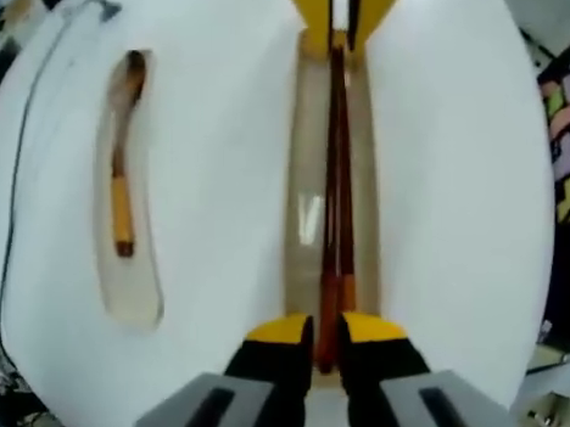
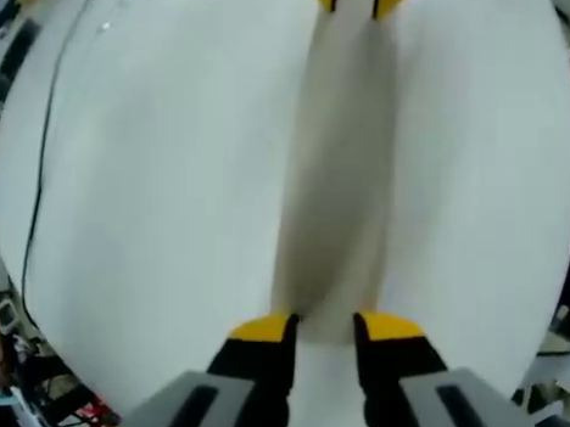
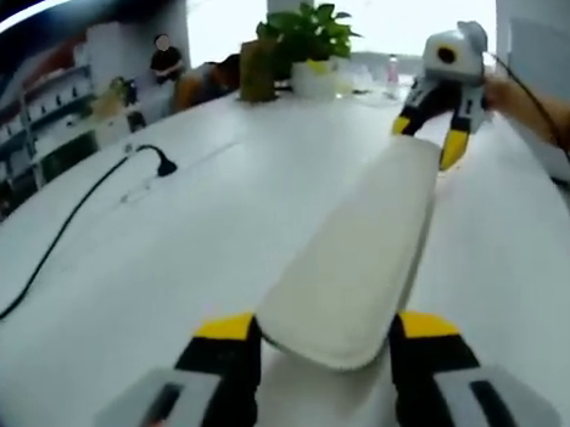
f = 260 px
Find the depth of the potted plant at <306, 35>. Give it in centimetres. 72.6 centimeters.
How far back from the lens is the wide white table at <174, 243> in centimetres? 24.2 centimeters.
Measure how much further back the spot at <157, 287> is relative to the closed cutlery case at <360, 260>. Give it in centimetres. 7.8 centimeters.
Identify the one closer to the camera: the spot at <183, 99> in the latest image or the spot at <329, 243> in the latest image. The spot at <329, 243> in the latest image.
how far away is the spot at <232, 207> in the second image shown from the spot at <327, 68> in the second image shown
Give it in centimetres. 10.4 centimeters.
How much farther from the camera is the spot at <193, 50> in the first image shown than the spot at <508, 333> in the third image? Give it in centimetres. 8.0 centimeters.
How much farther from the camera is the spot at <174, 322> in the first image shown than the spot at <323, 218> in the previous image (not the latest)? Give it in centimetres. 2.2 centimeters.
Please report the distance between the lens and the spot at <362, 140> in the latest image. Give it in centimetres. 41.3 centimeters.
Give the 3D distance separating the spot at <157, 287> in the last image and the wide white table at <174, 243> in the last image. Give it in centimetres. 5.7 centimeters.
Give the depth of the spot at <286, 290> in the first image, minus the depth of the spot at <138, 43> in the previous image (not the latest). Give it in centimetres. -5.0 centimeters.
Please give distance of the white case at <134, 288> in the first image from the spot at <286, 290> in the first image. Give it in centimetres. 10.8 centimeters.
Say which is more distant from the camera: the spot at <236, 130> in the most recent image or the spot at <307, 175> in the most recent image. The spot at <236, 130> in the most recent image.
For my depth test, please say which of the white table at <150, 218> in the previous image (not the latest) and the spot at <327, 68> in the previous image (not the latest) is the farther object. The white table at <150, 218> in the previous image (not the latest).
